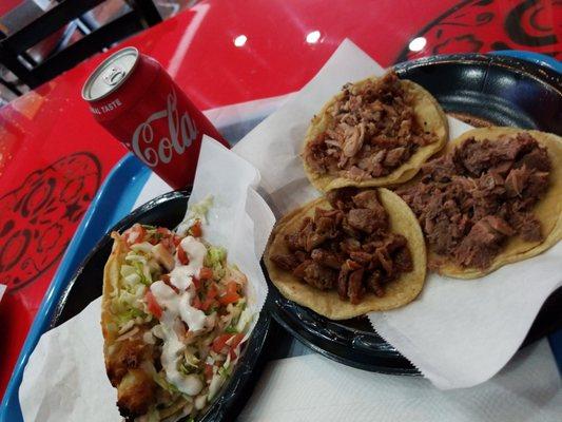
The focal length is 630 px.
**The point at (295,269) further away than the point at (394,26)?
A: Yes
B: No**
B

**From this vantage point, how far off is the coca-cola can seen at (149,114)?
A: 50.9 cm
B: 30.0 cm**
A

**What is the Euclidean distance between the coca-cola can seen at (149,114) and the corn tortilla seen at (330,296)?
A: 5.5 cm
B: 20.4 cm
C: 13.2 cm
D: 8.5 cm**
B

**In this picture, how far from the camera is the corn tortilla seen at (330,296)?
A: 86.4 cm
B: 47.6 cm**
B

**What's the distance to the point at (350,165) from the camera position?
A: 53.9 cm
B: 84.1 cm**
A

